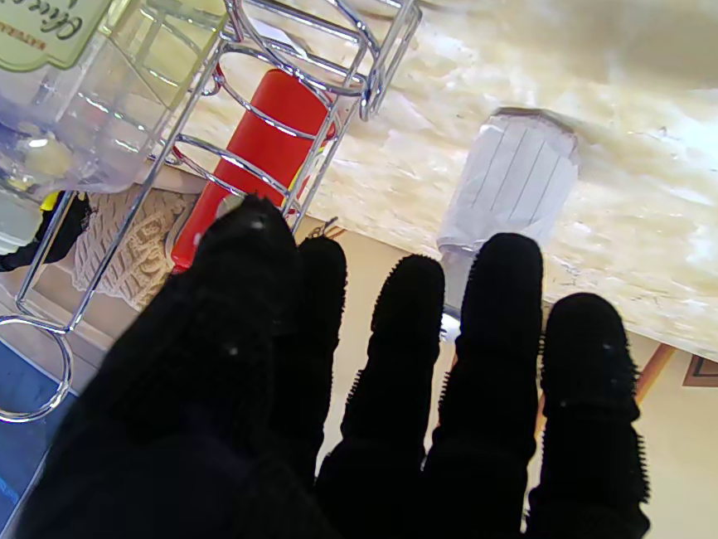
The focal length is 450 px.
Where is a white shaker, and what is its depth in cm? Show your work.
Location: (513, 187)
Edge pixels: (453, 193), (548, 238)
Size in pixels = √((548 - 453)² + (238 - 193)²) = 105 px
True size ≈ 4.1 cm
Distance from the camera = focal length · true size / size in pixels = 450 · 4.1 / 105 = 17.6 cm
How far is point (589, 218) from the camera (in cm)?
23.5
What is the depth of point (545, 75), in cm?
15.6
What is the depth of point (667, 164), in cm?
17.0
